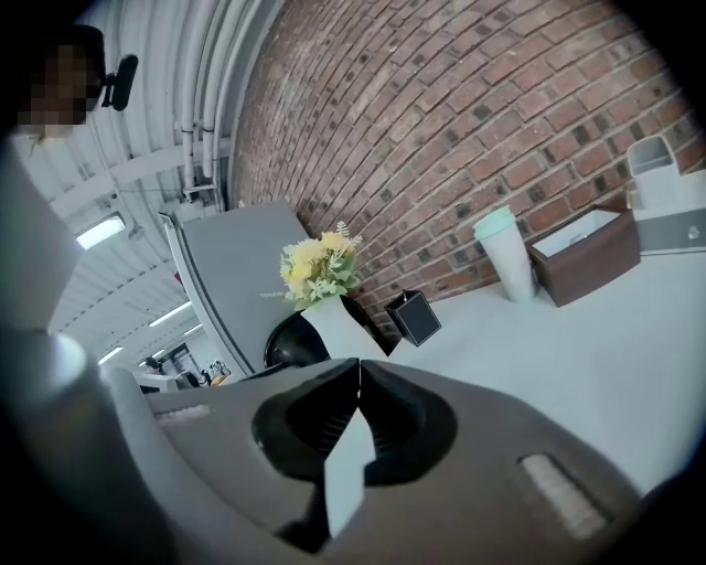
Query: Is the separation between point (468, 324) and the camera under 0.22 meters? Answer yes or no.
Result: No.
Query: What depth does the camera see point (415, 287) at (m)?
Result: 0.616 meters.
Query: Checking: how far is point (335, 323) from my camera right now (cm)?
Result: 28.8 centimeters.
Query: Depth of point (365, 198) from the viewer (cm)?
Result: 58.9 centimeters.
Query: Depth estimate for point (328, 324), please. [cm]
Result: 28.6 centimeters.
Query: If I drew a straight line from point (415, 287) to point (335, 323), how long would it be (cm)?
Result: 42.7 centimeters.
